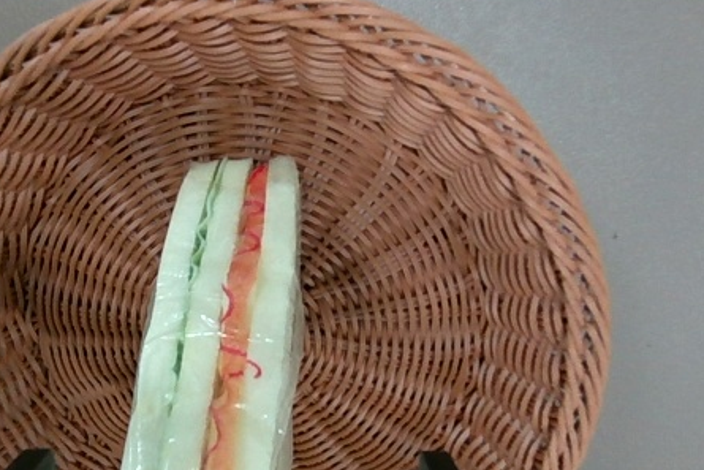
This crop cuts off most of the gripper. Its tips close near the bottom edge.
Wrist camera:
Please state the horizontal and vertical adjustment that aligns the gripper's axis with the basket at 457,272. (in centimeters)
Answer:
It's 8.8 cm right and 3.0 cm up.
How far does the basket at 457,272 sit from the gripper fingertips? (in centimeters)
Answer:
It's 14.5 cm.
